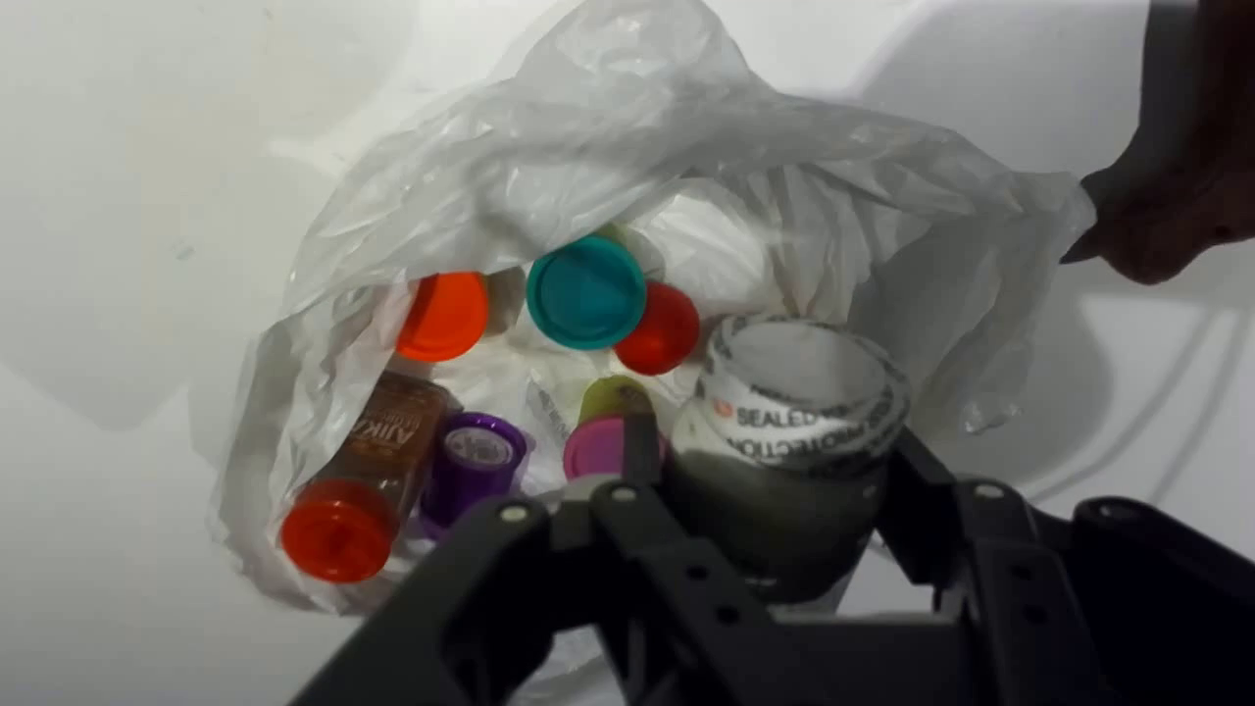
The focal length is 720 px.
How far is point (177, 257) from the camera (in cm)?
34.9
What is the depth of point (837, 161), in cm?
27.7
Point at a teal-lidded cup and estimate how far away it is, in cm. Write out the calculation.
Location: (585, 280)
Edge pixels: (536, 322), (640, 270)
Span in the image = sqrt((640 - 536)^2 + (322 - 270)^2) = 116 px
Physical span ≈ 5.0 cm
Distance = focal length * physical span / span in the image = 720 * 5.0 / 116 = 31.0 cm
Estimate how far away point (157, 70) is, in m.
0.311
